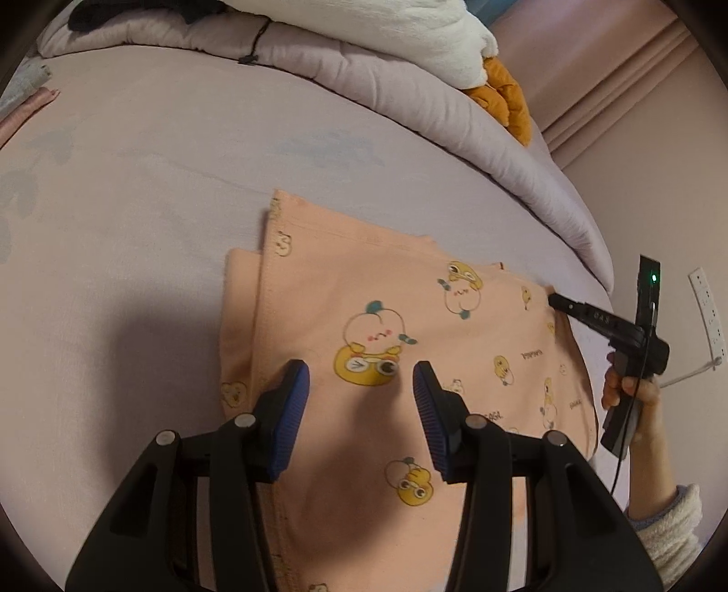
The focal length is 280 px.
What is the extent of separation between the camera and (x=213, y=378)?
0.338 ft

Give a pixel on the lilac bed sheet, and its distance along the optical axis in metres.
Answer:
(159, 182), 0.125 metres

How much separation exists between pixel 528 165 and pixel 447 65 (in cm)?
20.6

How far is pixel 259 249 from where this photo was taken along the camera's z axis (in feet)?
0.464

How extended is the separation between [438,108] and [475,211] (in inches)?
5.82

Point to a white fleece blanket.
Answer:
[409, 40]

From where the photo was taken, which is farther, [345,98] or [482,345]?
[345,98]

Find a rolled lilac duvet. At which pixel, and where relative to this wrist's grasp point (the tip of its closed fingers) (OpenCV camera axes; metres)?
[364,78], offset (-0.001, -0.297, 0.129)

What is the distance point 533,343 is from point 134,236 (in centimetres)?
31.2

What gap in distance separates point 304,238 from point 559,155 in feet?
5.167

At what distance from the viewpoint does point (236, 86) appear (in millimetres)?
196

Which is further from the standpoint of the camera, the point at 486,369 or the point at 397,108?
the point at 397,108

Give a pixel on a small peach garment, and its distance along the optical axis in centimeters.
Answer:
(364, 291), 15.9 centimeters

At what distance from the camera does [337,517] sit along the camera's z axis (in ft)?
0.328

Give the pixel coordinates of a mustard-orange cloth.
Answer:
(505, 96)

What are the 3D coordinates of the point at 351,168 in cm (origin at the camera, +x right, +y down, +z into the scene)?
(-1.2, -10.9, 21.7)

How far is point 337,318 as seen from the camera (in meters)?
0.144

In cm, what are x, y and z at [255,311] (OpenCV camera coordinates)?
(-5.0, 0.5, 12.4)

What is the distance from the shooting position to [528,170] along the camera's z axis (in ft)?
1.204

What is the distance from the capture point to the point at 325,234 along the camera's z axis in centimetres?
16.1

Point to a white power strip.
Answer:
[708, 314]

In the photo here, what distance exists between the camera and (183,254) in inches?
4.61

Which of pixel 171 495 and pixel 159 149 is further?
pixel 159 149
